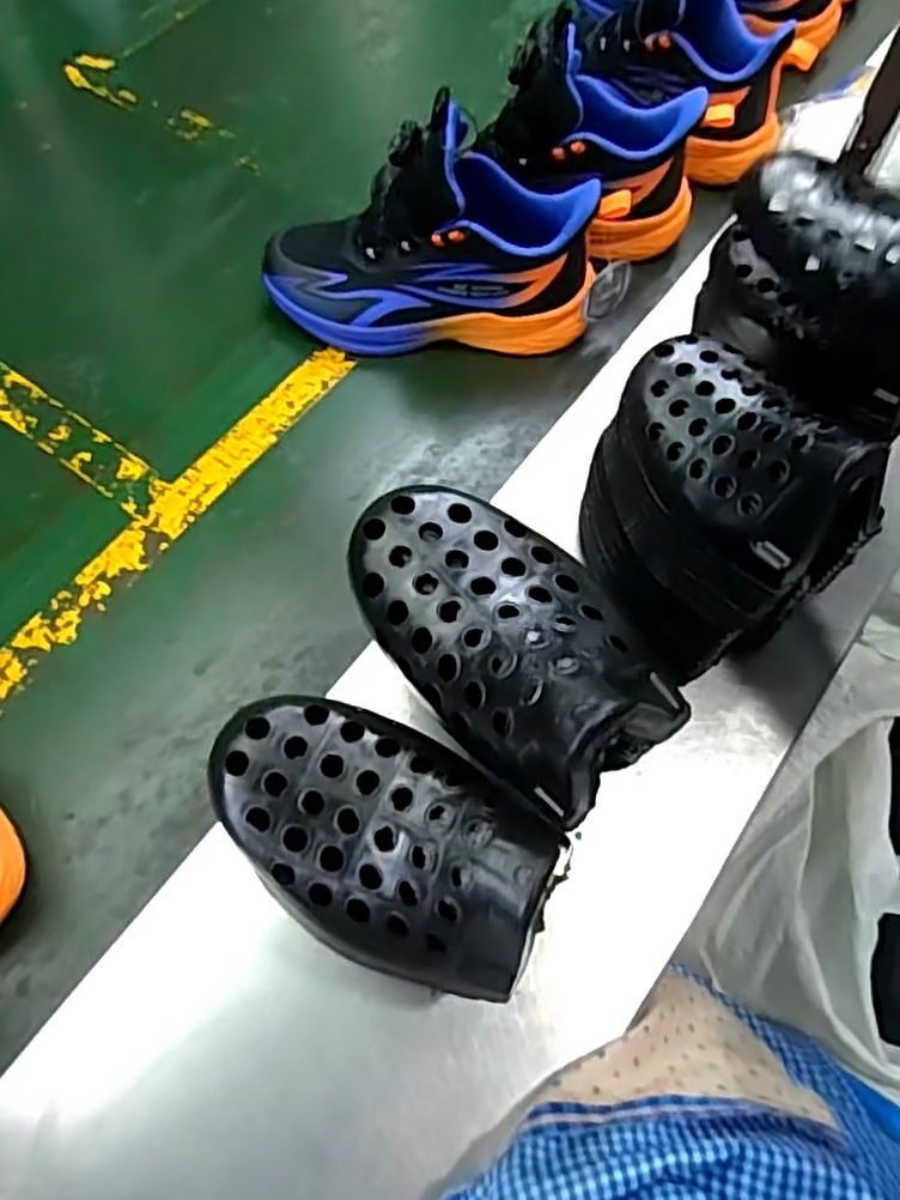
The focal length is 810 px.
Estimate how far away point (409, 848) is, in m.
0.28
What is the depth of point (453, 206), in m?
0.54
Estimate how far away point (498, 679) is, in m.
0.28
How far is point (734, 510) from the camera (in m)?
0.39
